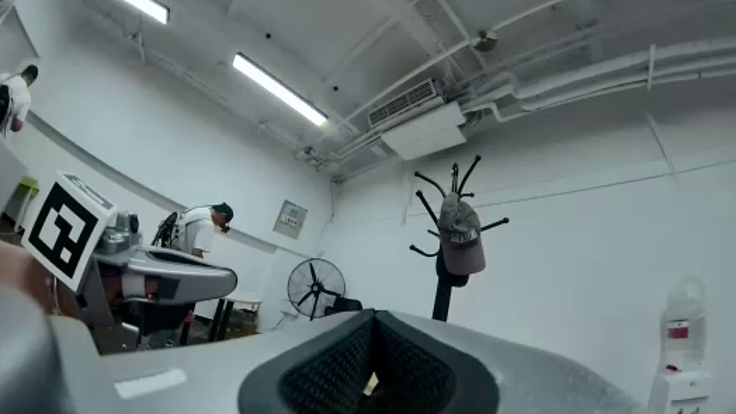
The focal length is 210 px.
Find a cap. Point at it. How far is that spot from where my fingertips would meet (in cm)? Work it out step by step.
Where the fingertips would meet: pixel (362, 308), depth ≈ 10.7 cm
Cap: pixel (461, 226), depth ≈ 57.3 cm
Ahead = object depth − fingertip depth = 57.3 − 10.7 = 46.6 cm
Right of the fingertips ≈ 25.0 cm
Down from the fingertips ≈ -0.3 cm
Straight-line distance = √(ahead² + right² + down²) = √(46.6² + 25.0² + (-0.3)²) = 52.9 cm
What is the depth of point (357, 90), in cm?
245.7
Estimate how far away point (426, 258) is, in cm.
209.2
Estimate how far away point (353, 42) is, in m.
1.886
